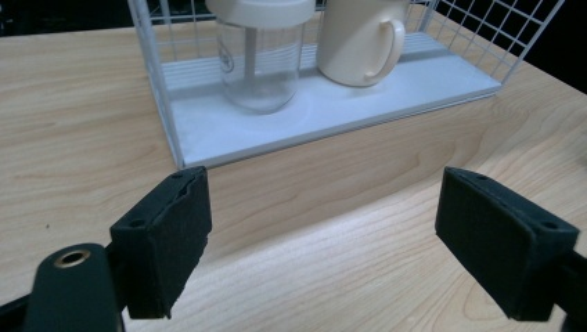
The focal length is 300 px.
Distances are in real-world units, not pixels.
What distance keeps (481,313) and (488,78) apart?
31.2cm

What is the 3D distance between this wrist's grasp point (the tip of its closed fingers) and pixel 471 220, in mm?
51

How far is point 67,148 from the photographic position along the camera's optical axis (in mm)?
248

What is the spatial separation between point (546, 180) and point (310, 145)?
23.4cm

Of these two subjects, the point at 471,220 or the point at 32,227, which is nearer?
the point at 471,220

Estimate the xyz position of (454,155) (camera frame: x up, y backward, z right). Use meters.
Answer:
(0.011, -0.302, 0.162)

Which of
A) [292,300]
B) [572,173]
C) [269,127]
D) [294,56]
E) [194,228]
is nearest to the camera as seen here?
[194,228]

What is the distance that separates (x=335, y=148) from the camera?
0.287 meters

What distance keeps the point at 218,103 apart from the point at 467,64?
0.339m

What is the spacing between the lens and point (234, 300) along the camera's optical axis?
0.607ft

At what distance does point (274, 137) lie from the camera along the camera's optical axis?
0.265 meters

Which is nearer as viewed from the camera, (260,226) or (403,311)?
(403,311)

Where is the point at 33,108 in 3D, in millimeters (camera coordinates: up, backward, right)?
(53, -275, -240)

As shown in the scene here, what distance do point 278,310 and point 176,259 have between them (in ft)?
0.426

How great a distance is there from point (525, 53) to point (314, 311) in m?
0.383

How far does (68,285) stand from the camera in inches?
2.08

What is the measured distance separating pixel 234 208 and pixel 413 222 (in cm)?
14.2

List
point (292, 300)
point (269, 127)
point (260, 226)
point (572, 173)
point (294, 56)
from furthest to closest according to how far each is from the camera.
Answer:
point (572, 173) → point (269, 127) → point (294, 56) → point (260, 226) → point (292, 300)

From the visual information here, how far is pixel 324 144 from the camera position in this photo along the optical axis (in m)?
0.289

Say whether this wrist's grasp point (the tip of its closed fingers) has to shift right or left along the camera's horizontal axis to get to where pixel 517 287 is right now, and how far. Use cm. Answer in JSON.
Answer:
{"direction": "right", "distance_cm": 4.0}

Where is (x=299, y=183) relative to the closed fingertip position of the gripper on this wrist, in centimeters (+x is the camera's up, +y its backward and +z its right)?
(-0.7, -14.0, -0.5)

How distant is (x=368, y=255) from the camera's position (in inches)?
8.53

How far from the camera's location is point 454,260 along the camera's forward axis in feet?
0.725

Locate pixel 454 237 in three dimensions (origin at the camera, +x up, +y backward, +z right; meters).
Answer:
(-0.021, -0.088, 0.047)

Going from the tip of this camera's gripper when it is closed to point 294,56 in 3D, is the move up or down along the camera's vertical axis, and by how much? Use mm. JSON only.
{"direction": "up", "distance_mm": 100}

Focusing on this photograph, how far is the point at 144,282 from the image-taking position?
66 millimetres

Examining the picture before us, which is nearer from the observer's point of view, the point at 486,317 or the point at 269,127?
the point at 486,317
